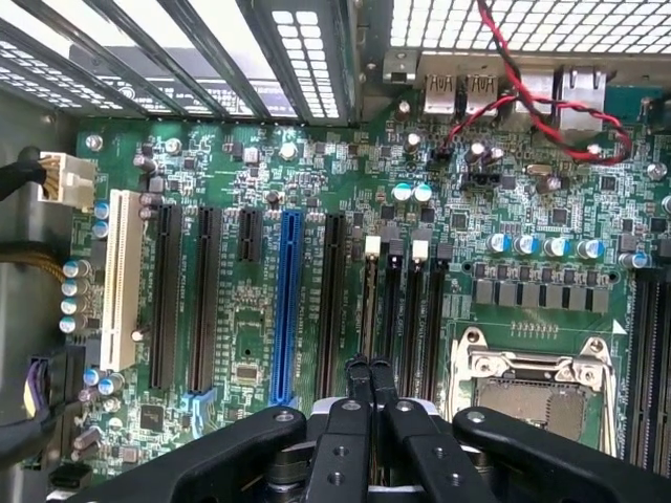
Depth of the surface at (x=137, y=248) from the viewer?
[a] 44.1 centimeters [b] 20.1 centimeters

b

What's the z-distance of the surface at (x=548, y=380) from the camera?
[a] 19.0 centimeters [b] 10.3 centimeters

a

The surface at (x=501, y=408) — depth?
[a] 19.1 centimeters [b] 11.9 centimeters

a

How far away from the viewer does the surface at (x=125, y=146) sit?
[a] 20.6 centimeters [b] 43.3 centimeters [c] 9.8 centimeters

a

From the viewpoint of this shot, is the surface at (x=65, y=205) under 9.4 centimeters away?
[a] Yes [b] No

b

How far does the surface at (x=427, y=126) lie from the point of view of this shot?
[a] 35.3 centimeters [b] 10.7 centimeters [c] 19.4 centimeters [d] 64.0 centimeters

c

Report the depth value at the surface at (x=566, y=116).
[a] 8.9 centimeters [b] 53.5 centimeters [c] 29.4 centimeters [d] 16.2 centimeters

d

